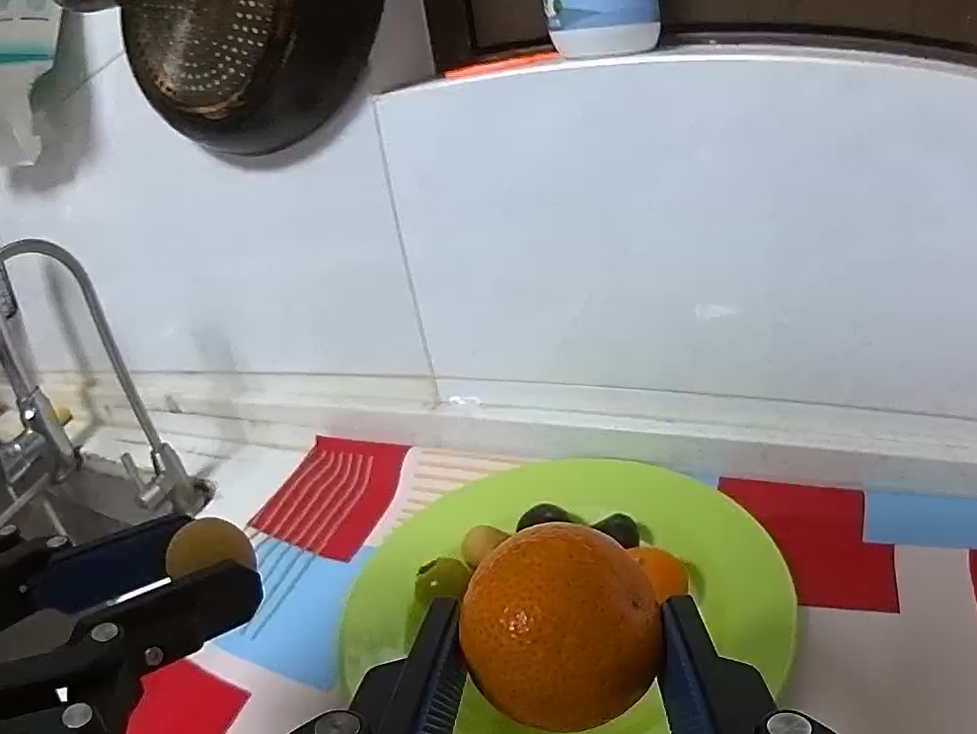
If the orange @ [560, 622] and the chrome tap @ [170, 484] traded places, would the orange @ [560, 622] end up to the right or left of the chrome tap?

Left

Compared with the chrome tap, which side edge of the frame is the orange @ [560, 622] farther from, right or left?

Left

Dragging both straight at the camera, does the chrome tap reach it after the orange @ [560, 622]?

Yes

